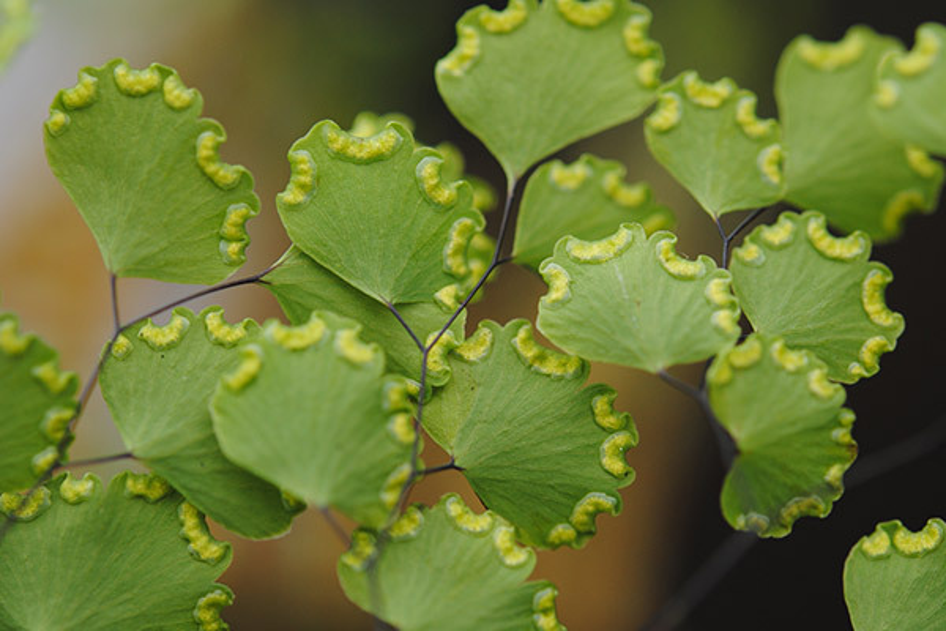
Question: How far into the scene is the dark wiry stalk @ (423, 398), counting from the camera in cm? Leave out the unit.
Answer: 8

Question: depth of the green leaflet @ (180, 415)
Measure in cm. Leave out the unit.
Answer: 8

Question: How much length does the thin petiole @ (207, 292) have in cm? Leave out the unit.
Answer: 1

Question: is the green leaflet @ (180, 415) thinner than 3cm across
Answer yes or no.
Answer: Yes

